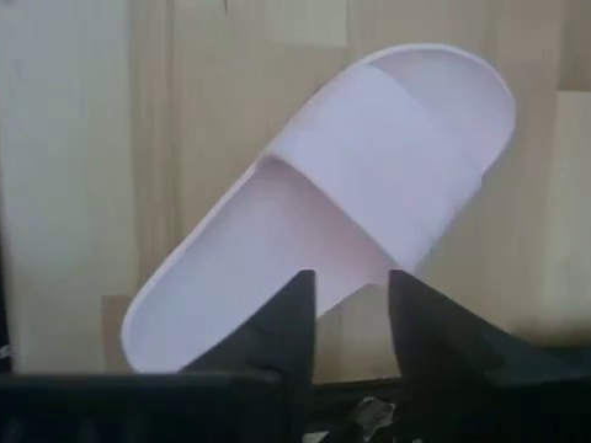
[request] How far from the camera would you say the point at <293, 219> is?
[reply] Approximately 24.2 centimetres
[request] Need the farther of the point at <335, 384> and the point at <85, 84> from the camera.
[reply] The point at <335, 384>
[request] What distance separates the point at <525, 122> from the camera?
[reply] Approximately 25.1 centimetres
